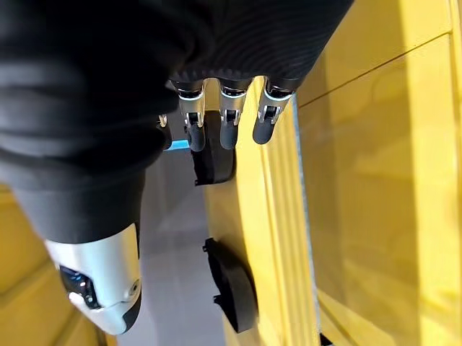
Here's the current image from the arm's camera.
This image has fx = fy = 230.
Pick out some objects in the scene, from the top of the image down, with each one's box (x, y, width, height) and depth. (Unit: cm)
- black plastic part: [253, 117, 22, 27]; 16.0 cm
- black plastic part: [220, 121, 18, 29]; 17.2 cm
- black plastic part: [187, 123, 19, 29]; 17.1 cm
- black plastic part: [123, 289, 18, 43]; 8.2 cm

